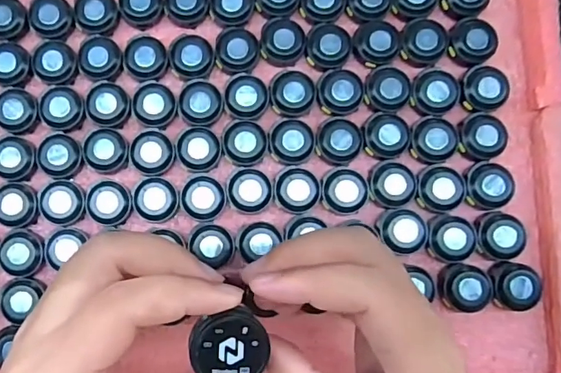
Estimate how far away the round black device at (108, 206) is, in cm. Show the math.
Edge pixels: (108, 181), (108, 226)
Real size ≈ 2.9 cm
Apparent size = 226 − 181 = 45 px
Focal length ≈ 480 px
Depth = focal length × real size / apparent size = 480 × 2.9 / 45 = 30.9 cm
